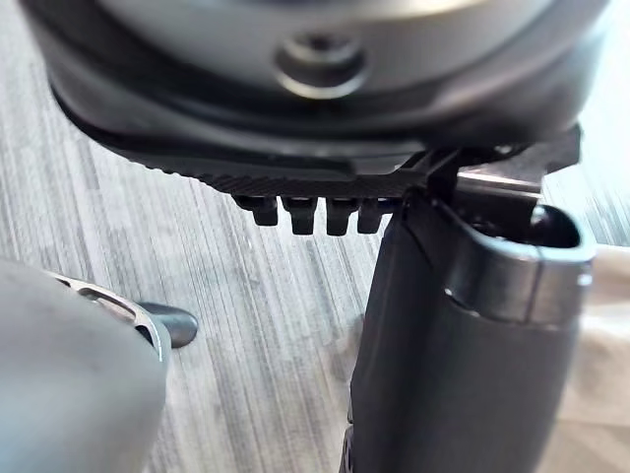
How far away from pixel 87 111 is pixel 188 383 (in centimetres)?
57.7

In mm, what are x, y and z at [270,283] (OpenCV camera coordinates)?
(-117, 62, 595)

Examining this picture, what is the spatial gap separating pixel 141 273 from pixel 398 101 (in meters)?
0.60

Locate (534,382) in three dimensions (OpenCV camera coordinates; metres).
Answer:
(0.034, 0.022, 0.049)

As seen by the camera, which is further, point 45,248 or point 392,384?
point 45,248

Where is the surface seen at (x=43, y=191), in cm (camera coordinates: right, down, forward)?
(-49.8, -10.7, 51.0)

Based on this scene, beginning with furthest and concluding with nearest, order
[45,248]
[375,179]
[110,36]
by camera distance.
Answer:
[45,248] → [375,179] → [110,36]

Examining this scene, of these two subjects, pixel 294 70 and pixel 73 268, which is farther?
pixel 73 268

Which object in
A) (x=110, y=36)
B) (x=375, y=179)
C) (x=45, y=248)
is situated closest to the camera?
(x=110, y=36)

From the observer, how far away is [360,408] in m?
0.07

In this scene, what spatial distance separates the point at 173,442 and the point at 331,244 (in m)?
0.46

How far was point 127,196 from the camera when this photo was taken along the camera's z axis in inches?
21.39

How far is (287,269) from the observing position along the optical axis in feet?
2.00

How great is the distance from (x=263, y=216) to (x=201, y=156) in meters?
0.08

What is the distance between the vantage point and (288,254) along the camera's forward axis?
61.3 centimetres

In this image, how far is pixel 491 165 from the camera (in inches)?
2.19

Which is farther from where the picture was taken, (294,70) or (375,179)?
(375,179)

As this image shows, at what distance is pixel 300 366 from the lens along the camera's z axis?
0.59 meters

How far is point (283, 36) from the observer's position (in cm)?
4.5

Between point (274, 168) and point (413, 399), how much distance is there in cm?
5.6

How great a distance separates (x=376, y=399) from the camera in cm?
6.2

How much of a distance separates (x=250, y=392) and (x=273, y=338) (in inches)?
4.13

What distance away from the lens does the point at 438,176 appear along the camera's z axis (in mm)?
62
